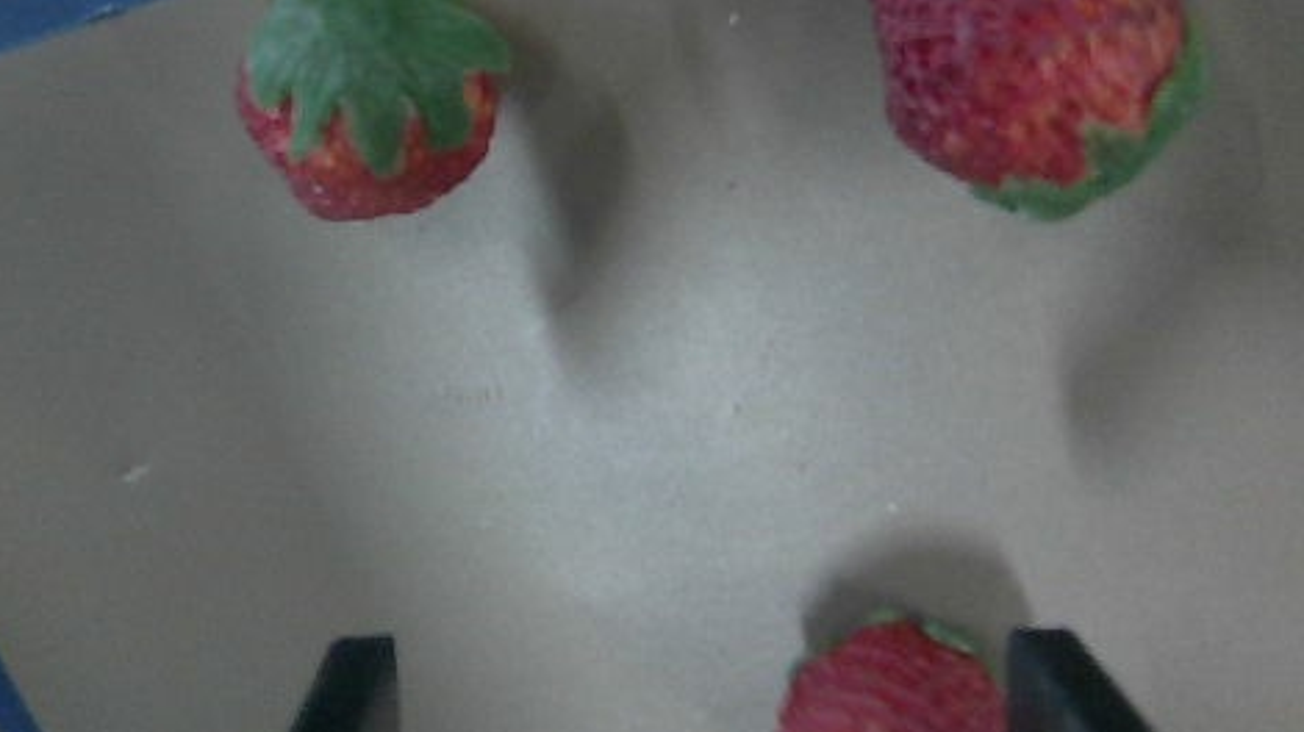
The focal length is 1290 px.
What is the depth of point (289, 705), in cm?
21.6
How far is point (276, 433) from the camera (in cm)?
19.5
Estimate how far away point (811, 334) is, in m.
0.172
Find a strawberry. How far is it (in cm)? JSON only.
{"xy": [1036, 40], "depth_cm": 12.5}
